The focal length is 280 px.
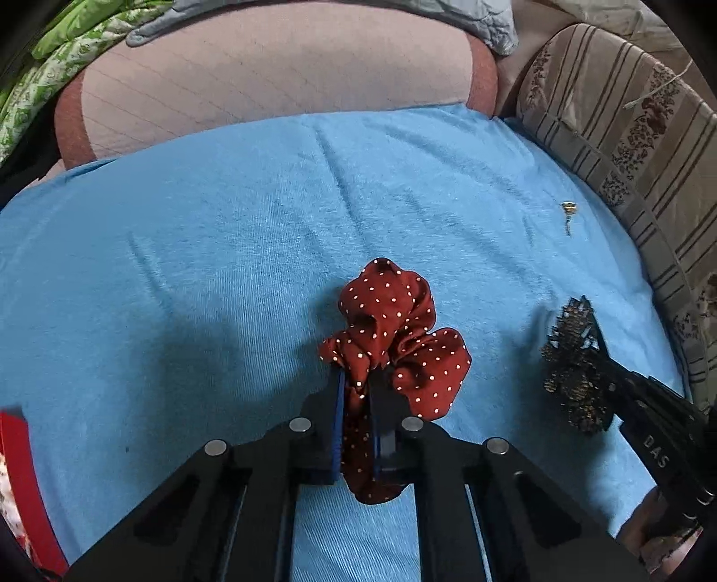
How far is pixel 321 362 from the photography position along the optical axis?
0.15m

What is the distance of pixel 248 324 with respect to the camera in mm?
153

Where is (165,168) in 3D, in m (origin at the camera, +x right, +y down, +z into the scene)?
(-0.206, -0.141, 0.218)

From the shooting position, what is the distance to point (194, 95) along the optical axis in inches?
9.45

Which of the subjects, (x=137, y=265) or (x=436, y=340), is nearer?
(x=436, y=340)

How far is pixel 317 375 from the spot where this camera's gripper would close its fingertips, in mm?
26

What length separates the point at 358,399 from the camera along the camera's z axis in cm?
10.0

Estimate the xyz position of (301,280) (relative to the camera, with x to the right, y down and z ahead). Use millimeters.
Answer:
(-35, -12, 172)

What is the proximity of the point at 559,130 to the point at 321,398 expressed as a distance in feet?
1.80

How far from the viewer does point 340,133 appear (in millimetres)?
274

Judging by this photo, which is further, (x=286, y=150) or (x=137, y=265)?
(x=286, y=150)

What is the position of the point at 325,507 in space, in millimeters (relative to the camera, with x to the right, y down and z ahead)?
(-16, 105, 110)

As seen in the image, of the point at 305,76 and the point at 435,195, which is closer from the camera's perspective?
the point at 435,195

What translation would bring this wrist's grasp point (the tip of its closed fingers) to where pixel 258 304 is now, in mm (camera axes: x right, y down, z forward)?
(-59, -32, 29)

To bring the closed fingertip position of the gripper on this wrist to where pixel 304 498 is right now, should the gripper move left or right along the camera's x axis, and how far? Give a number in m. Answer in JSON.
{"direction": "left", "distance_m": 0.026}

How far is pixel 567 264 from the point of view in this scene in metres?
0.22

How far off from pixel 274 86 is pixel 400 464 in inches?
16.22

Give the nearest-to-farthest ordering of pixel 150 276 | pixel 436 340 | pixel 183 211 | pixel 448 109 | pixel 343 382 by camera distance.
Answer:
pixel 343 382
pixel 436 340
pixel 150 276
pixel 183 211
pixel 448 109

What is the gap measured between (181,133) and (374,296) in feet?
1.22

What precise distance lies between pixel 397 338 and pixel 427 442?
5.6 centimetres

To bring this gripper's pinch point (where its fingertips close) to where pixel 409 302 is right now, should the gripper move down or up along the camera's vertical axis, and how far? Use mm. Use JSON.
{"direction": "up", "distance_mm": 33}

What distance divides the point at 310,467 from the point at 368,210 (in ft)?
0.62

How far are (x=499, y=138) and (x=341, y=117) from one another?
262 millimetres

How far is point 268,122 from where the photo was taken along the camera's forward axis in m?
0.28

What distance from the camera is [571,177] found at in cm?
33.1

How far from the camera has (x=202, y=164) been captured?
223 mm

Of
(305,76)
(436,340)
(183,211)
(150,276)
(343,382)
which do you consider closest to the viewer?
(343,382)
